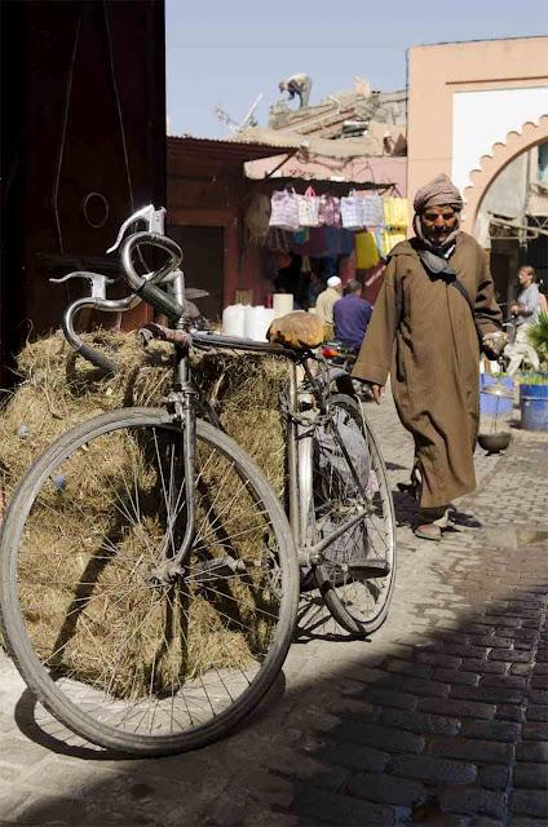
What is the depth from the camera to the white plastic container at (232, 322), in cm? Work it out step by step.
Edge pixels: (235, 304), (235, 337)
Actual size across the line of sight ≈ 27.9 cm
Size in pixels = 337 - 304 = 33 px
Focal length ≈ 930 px
Depth = focal length × actual size / size in pixels = 930 × 27.9 / 33 = 786.3 cm
